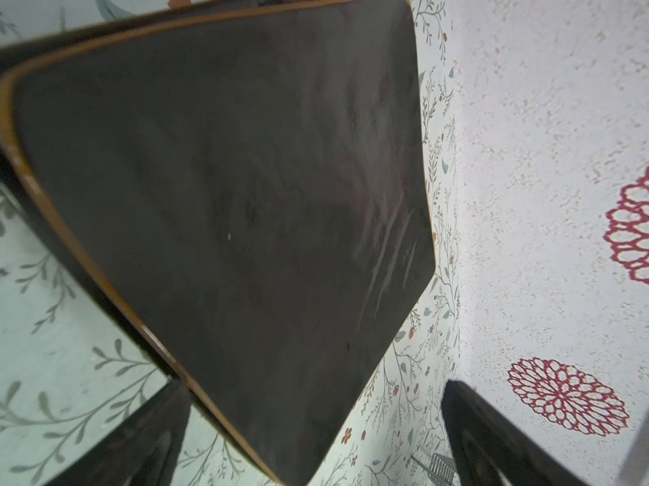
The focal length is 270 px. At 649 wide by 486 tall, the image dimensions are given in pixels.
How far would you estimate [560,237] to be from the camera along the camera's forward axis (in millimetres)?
411

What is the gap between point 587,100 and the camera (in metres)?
0.325

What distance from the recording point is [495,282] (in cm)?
51.3

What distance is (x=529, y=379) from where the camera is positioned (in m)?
0.570

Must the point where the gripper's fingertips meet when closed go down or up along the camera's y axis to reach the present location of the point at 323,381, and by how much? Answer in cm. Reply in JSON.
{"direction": "down", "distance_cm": 3.0}

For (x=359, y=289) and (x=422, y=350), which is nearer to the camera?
(x=359, y=289)

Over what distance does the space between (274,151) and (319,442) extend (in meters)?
0.160

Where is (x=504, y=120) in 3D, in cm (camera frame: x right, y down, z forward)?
(24.8, -15.9, 38.3)

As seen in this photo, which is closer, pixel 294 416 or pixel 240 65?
pixel 240 65

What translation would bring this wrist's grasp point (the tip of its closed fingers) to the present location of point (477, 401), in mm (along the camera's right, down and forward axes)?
(47, -8, -16)

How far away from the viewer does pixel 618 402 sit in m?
0.477

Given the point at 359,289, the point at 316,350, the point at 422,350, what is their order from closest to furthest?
1. the point at 316,350
2. the point at 359,289
3. the point at 422,350

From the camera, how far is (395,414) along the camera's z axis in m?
0.384

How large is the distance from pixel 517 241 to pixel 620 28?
0.853ft

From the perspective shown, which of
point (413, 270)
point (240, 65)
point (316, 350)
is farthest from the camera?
point (413, 270)

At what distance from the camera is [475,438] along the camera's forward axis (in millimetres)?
79

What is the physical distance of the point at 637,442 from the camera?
0.488 metres

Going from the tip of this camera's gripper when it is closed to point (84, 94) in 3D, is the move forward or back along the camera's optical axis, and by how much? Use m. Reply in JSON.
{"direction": "back", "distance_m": 0.021}

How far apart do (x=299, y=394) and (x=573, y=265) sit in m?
0.469

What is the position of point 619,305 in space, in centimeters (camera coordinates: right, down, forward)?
(42.5, 8.4, 40.8)

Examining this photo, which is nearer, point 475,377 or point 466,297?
point 466,297

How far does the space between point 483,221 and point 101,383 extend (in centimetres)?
51.8

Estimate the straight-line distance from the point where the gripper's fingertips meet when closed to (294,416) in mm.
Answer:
72

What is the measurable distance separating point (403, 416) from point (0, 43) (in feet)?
1.623

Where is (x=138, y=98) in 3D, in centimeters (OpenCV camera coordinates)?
(-5.9, -4.3, 8.4)

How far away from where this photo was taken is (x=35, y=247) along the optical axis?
10.3cm

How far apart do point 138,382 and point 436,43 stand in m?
0.397
